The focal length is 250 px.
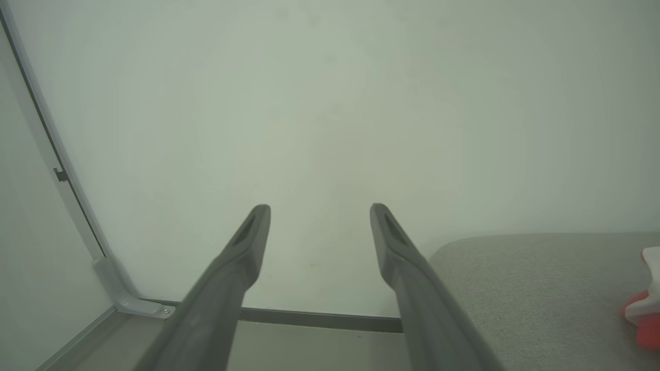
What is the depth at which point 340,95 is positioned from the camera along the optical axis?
0.452 metres

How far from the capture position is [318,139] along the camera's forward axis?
0.492 m

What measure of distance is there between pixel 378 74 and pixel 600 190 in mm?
446

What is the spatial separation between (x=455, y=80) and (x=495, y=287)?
0.324 meters

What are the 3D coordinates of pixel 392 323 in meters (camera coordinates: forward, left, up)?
(0.653, -0.162, -0.310)

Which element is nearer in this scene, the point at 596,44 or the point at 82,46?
the point at 596,44

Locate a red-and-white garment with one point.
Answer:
(644, 319)

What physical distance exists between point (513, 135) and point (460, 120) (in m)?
0.093

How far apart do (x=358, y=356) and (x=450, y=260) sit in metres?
0.367

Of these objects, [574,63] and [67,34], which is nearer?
[574,63]

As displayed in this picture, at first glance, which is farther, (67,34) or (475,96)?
(67,34)

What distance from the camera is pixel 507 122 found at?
416 millimetres

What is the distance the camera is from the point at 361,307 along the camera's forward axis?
654 mm

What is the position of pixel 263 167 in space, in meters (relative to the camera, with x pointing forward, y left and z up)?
(0.540, 0.142, 0.081)

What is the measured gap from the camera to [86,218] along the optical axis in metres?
0.688

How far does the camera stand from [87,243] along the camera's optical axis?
68.9 centimetres

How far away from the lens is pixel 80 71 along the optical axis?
1.741 ft

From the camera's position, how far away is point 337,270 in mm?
616
